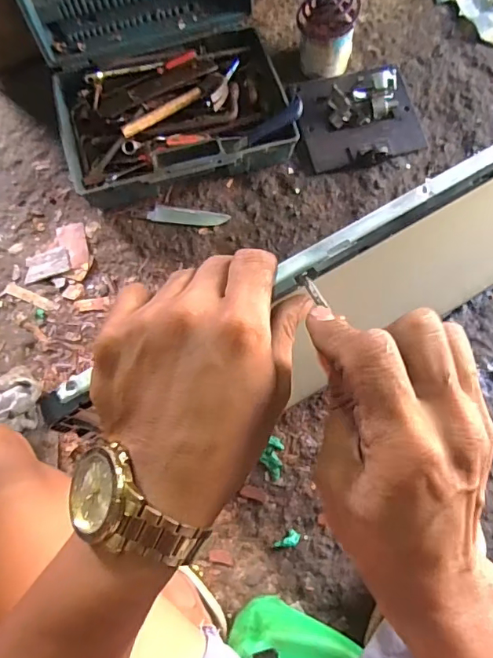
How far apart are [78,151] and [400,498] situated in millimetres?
913

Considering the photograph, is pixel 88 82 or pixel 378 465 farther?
pixel 88 82

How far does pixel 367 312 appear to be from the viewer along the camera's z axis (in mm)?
809

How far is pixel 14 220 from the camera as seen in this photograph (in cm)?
91.6

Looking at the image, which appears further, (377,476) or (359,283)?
(359,283)

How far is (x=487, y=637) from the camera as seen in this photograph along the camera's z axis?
21.3 centimetres

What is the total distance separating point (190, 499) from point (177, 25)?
1.001 meters

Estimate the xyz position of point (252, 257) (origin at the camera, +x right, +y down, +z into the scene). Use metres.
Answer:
(0.003, -0.035, 0.235)

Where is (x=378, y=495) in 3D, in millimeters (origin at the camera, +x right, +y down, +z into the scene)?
(53, 67, 193)

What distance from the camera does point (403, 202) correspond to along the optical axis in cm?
26.1

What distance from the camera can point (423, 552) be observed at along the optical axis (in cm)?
19.8

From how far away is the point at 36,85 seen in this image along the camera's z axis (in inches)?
38.31

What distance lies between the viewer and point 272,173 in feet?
3.105

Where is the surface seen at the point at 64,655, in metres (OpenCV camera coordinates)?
(-0.084, 0.151, 0.222)

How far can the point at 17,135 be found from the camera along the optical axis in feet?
3.208

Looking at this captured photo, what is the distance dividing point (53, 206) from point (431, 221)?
696mm

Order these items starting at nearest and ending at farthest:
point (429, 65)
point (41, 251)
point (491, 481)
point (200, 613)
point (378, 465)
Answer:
point (378, 465), point (200, 613), point (491, 481), point (41, 251), point (429, 65)

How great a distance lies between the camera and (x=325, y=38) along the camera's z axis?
89.4cm

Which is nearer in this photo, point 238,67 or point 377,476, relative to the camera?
point 377,476

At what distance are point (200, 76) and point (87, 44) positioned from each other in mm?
221

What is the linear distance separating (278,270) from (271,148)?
704 millimetres

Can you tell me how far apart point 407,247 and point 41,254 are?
656 mm

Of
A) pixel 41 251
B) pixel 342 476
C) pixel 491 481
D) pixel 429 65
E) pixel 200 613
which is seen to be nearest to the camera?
pixel 342 476
